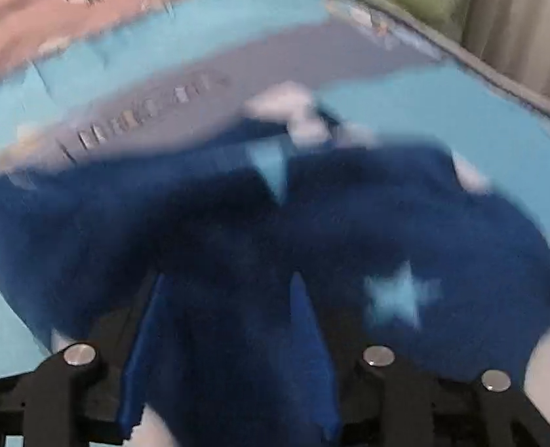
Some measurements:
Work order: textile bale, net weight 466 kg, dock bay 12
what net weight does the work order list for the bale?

466 kg

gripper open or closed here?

The gripper is open, with a clear gap between its two fingers.

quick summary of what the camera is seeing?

A dark navy cloth with light blue star shapes lies on a blue and grey printed surface, with two black gripper fingers with blue inner faces at the bottom of the frame.

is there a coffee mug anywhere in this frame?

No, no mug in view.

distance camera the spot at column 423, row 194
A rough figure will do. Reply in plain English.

Around 7 inches.

